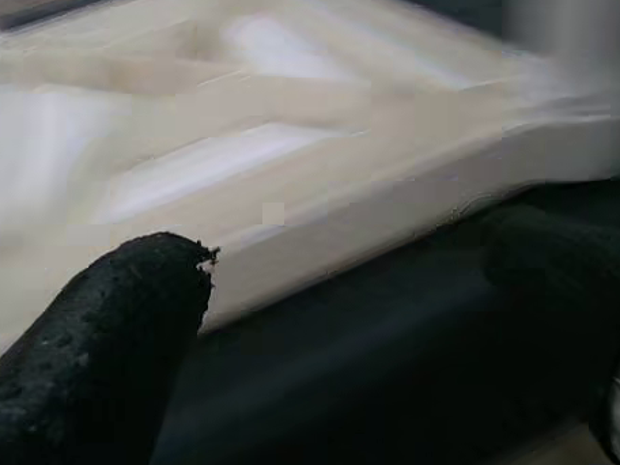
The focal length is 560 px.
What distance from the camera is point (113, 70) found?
44.6 cm

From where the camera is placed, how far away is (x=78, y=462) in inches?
2.47

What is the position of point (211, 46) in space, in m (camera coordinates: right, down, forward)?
(-0.082, -0.156, 0.459)

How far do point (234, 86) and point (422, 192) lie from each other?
17.1 centimetres

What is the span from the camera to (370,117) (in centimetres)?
30.9

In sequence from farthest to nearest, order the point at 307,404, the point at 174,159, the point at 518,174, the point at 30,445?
the point at 174,159, the point at 518,174, the point at 307,404, the point at 30,445

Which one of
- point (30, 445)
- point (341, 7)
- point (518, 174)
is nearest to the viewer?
point (30, 445)

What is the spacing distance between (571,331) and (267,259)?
159 mm

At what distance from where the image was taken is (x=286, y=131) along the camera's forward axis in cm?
35.2

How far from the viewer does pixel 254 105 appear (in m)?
0.362

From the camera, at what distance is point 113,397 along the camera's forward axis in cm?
6.8

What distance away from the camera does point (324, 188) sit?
249mm

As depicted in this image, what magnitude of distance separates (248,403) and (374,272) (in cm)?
7.5

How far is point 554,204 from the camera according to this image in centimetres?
24.8

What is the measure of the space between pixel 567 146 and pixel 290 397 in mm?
160

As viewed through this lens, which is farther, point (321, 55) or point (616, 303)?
point (321, 55)

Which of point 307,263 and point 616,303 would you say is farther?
point 307,263

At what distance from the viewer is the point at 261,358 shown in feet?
0.730

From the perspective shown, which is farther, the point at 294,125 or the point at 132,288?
the point at 294,125

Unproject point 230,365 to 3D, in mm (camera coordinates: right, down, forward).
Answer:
(-31, 52, 224)

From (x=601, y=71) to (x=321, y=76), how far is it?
0.630 feet

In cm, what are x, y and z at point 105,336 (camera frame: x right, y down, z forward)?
(-2.4, 1.2, 6.8)
